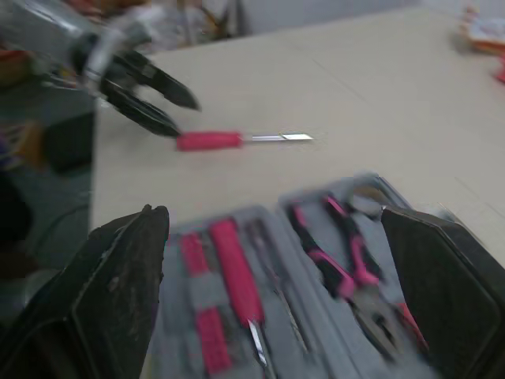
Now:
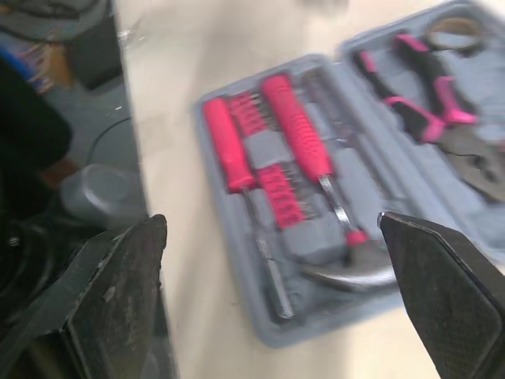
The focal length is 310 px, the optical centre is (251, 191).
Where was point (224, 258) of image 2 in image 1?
out of view
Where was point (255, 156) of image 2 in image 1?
[195, 297]
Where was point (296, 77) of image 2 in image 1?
[241, 224]
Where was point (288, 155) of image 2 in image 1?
[225, 298]
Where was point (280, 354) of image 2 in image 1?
out of view
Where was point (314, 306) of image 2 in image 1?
out of view
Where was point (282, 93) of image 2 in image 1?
[226, 238]
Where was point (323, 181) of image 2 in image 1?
[252, 328]
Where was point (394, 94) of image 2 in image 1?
[319, 248]
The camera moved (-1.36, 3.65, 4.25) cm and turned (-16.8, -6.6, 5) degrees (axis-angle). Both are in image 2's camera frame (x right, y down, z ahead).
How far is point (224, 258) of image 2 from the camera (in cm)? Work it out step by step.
In image 1: out of view, so can't triangulate
Estimated depth ~ 20.8 cm
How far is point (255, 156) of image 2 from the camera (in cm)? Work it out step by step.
In image 1: (195, 297)
Lens distortion: small
With the camera's turn undone = (195, 297) rotated by (16.8, 6.6, -5) degrees = (238, 204)
Shift in y = 204 - 156 = 48 px
Pixels from centre = 204 - 191 = 13 px
Depth = (focal length * move down - pixels from centre * move ahead) / shift = (310 * 3.65 - 13 * 4.25) / 48 = (1131.5 - 55.25) / 48 = 1076.25 / 48 = 22.4 cm
